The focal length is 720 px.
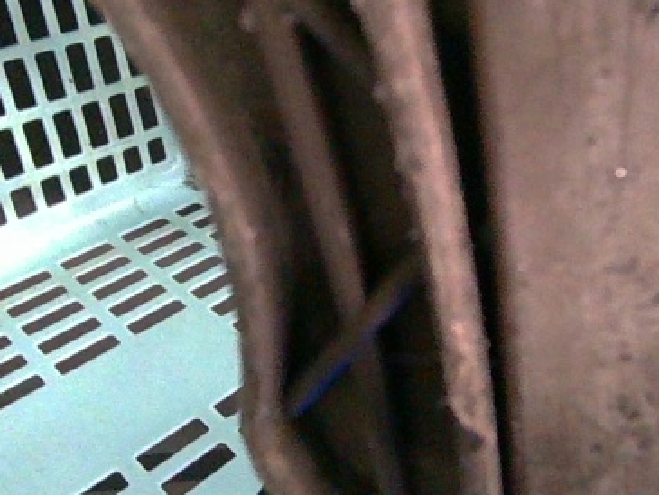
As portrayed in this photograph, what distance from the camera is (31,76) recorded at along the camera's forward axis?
298 mm

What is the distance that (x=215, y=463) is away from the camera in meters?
0.226

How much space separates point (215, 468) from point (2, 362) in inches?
3.94

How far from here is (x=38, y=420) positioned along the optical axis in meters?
0.245

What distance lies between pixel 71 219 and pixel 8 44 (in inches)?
3.17

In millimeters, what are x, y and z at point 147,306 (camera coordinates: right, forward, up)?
(-72, 294, -23)

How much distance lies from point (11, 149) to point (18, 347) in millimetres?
83

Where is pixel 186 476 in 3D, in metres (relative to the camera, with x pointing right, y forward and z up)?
(-0.042, 0.221, -0.068)

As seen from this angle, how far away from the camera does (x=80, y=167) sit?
0.327m

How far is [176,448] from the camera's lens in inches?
9.08

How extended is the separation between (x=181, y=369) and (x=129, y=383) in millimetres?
19

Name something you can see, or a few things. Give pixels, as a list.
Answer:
- handle (519, 197)

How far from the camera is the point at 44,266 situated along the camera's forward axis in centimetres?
31.6

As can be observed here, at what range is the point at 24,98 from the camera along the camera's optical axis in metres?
0.298

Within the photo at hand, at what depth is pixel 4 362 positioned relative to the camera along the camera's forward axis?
272 millimetres
